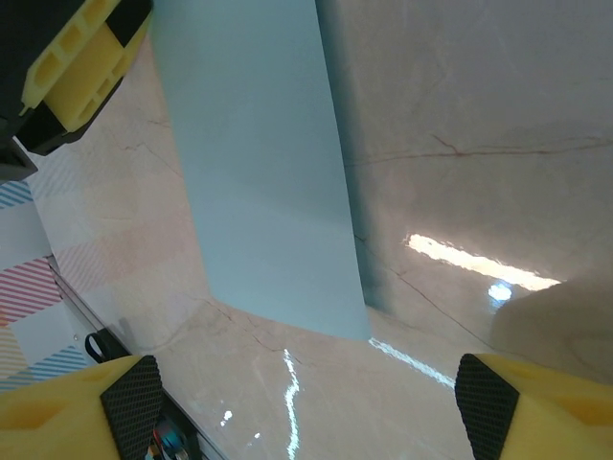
the surface at (452, 299) distance from the surface at (490, 279)	1.3 cm.
range to the surface at (336, 440)	16.6 cm.
depth of the surface at (452, 299)	10.1 cm.
closest between the surface at (381, 329) and the surface at (595, 19)	The surface at (595, 19).
the surface at (43, 339) depth (from camera)	58.6 cm.
